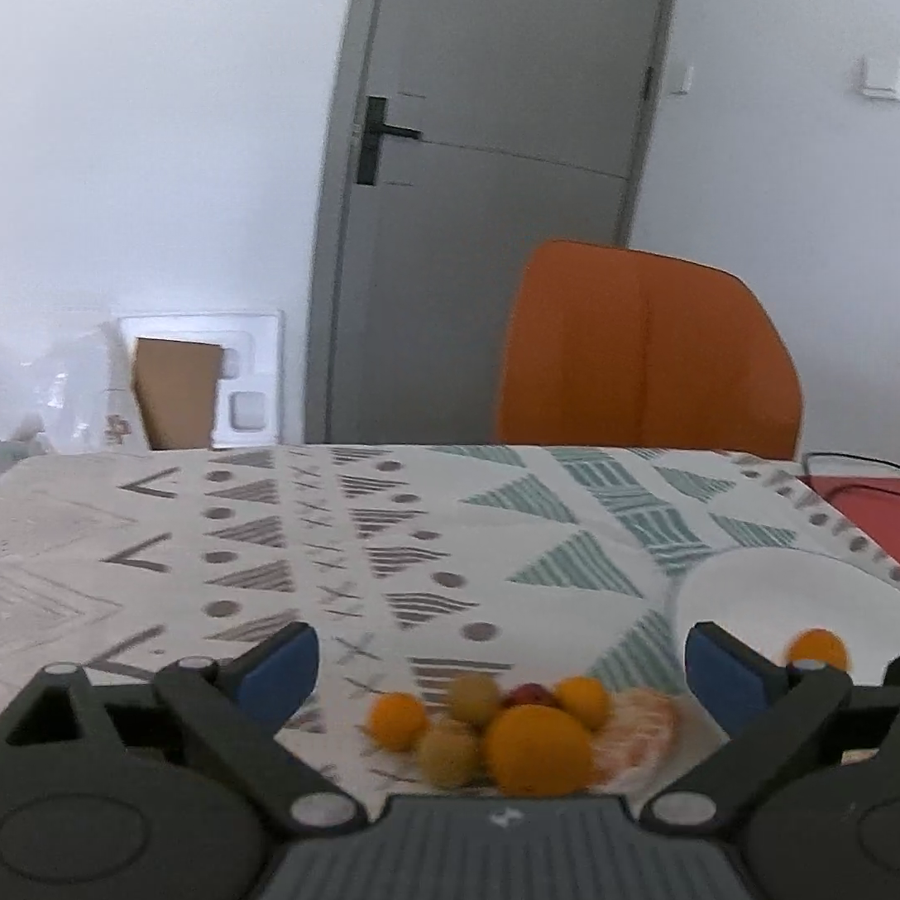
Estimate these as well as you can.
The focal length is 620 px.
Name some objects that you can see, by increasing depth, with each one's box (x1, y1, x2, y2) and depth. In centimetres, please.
orange fruit: [483, 705, 593, 797], 21.4 cm
brown round fruit: [416, 719, 481, 789], 21.7 cm
orange fruit: [366, 692, 428, 752], 23.1 cm
brown round fruit: [446, 673, 502, 729], 24.6 cm
dark red fruit: [503, 683, 558, 708], 25.6 cm
orange fruit: [553, 676, 612, 731], 26.0 cm
orange fruit: [786, 629, 850, 672], 28.4 cm
orange chair: [498, 241, 802, 459], 75.9 cm
white plastic bag: [30, 323, 149, 454], 120.5 cm
white wall switch: [668, 61, 695, 95], 136.0 cm
brown cardboard piece: [133, 338, 223, 450], 141.5 cm

